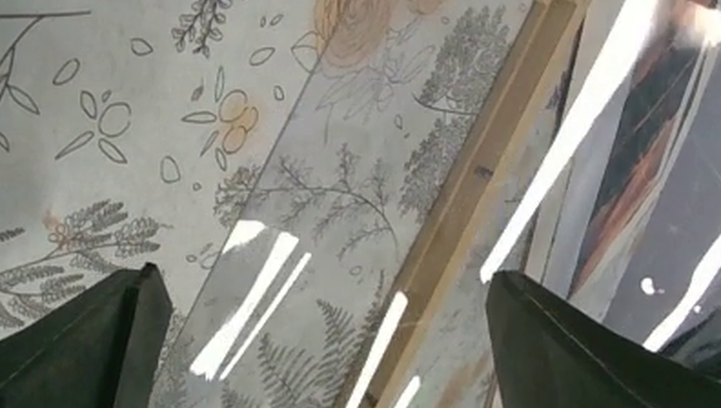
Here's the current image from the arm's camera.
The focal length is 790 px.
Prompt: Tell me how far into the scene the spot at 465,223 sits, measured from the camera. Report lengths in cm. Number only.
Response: 32.8

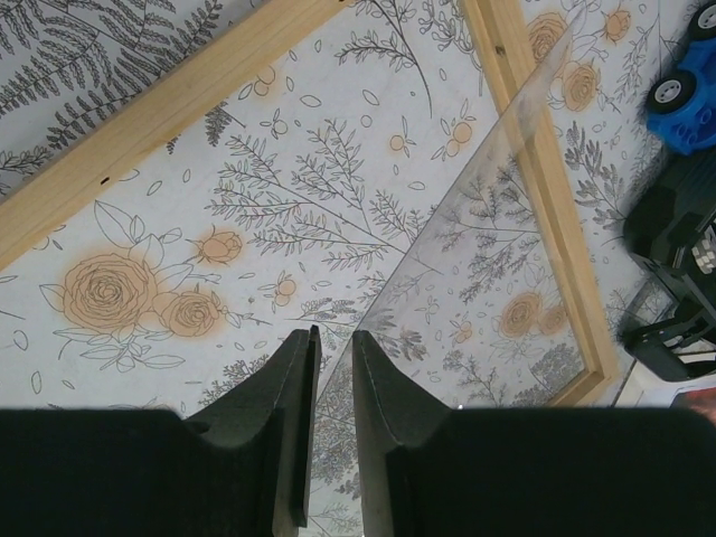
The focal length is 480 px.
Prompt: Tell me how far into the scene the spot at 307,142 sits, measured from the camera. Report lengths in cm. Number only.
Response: 23.4

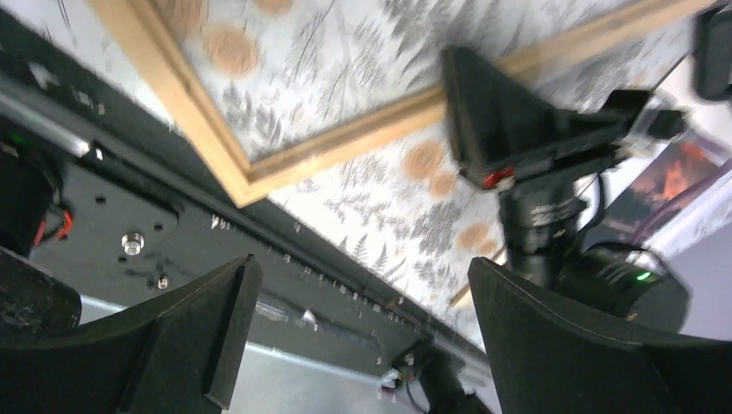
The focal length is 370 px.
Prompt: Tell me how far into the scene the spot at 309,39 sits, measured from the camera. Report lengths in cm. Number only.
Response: 22.5

